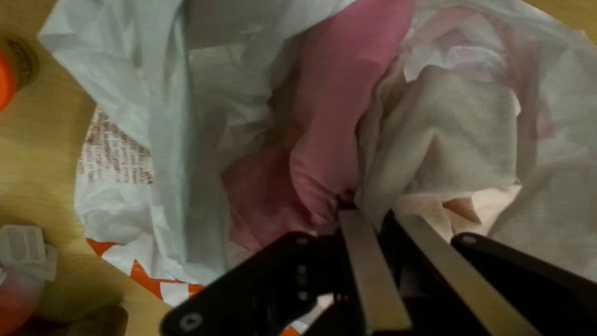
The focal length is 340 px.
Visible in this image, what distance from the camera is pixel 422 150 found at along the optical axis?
0.13 meters

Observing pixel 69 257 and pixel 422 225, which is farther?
pixel 69 257

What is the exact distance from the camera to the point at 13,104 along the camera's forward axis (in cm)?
23.9

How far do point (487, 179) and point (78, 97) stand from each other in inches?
10.38

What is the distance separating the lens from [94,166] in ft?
0.77

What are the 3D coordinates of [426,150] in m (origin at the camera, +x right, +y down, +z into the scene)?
(0.050, -0.008, 0.135)

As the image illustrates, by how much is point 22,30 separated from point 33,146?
0.08 meters

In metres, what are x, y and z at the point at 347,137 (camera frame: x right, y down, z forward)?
(0.019, -0.013, 0.139)

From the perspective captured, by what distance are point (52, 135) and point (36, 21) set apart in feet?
0.26

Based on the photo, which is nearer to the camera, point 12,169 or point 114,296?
point 12,169

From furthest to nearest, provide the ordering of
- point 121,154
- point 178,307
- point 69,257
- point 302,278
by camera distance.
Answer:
1. point 69,257
2. point 121,154
3. point 302,278
4. point 178,307

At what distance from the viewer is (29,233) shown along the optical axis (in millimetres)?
271

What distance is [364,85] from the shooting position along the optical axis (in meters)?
0.14

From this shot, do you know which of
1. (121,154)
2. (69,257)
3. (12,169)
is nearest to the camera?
(121,154)

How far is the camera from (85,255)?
30.1 centimetres

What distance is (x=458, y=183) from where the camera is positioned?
133 mm

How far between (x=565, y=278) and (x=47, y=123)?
1.008ft

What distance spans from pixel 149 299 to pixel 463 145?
12.68 inches

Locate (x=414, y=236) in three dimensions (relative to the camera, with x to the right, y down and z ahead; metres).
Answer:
(0.039, 0.023, 0.118)

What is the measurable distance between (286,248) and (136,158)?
0.16 m

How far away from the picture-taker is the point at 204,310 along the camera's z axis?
0.08 m

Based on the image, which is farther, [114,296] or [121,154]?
[114,296]

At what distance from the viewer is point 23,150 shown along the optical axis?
25.3cm
